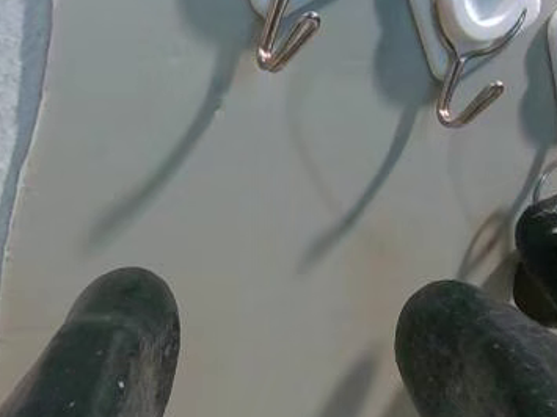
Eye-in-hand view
Let me know whether pixel (49, 226) is farther from the camera than 6 centimeters. yes
Does pixel (534, 129) lie beyond 15 centimeters of the camera? yes
Camera-wise, pixel (88, 160) or pixel (443, 162), which is closer? pixel (88, 160)
Identify the one closer to the camera: pixel (289, 162) or pixel (499, 220). pixel (289, 162)
Camera distance of pixel (473, 193)? Give it in cm. ~20.7 centimeters
Between pixel (443, 162) and pixel (473, 193), what's the distance? Give it in cm. ~1.8 centimeters
